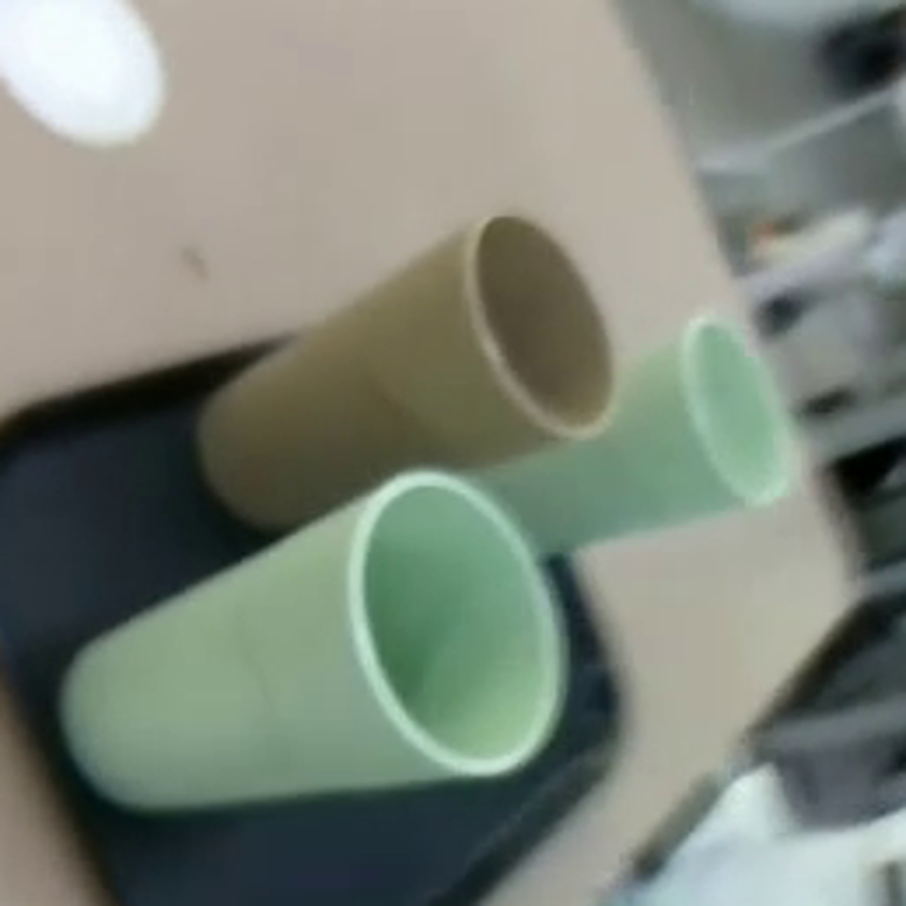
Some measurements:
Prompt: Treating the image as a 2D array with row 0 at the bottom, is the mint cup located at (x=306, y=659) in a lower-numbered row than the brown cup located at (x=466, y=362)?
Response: yes

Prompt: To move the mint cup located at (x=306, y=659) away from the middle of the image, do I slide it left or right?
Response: left

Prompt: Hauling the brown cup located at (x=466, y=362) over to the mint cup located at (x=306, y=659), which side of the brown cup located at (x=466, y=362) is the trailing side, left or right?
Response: right

